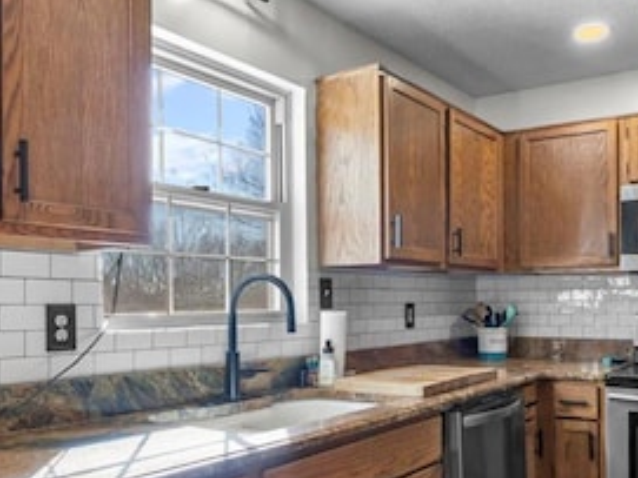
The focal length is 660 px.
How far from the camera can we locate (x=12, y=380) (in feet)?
5.99

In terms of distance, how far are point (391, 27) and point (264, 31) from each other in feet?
2.38

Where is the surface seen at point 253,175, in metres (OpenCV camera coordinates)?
(-0.25, -0.24, 2.77)

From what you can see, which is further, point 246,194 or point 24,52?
point 246,194

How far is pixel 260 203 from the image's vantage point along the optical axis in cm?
271

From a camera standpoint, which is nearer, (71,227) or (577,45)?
(71,227)

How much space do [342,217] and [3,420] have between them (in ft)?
4.81

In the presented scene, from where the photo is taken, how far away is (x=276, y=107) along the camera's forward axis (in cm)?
286

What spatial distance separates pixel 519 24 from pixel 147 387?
2.24 meters

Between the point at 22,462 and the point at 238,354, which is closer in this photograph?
the point at 22,462

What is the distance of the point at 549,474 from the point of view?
9.76 feet

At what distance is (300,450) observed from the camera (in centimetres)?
167

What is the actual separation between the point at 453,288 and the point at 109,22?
252 centimetres

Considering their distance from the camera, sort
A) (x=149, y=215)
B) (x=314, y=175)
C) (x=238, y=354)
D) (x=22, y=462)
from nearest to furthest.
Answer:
1. (x=22, y=462)
2. (x=149, y=215)
3. (x=238, y=354)
4. (x=314, y=175)

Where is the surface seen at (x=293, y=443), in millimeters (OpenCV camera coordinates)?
(-58, 518, 1632)

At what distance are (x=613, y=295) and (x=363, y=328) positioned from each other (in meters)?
1.52

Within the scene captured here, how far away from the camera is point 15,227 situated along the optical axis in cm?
157

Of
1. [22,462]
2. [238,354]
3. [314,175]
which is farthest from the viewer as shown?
[314,175]

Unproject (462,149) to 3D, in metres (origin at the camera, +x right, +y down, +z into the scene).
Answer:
(0.73, -0.43, 3.25)

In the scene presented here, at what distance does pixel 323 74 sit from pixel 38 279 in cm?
154

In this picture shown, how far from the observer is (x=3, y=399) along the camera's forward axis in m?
1.79

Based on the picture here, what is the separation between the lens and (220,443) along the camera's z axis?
1619 millimetres

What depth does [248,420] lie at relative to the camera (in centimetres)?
220
